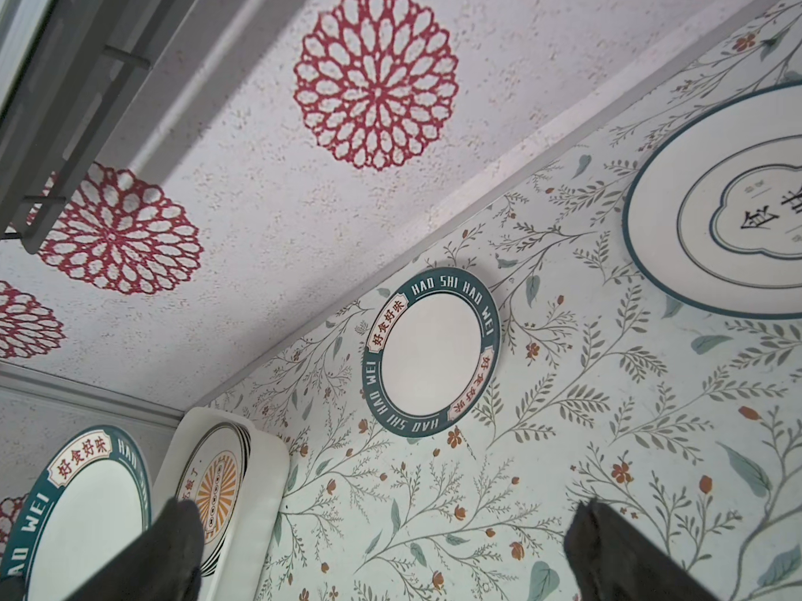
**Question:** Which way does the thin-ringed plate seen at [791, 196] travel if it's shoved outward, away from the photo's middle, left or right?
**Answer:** Right.

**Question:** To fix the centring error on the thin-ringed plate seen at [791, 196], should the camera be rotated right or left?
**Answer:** Right.

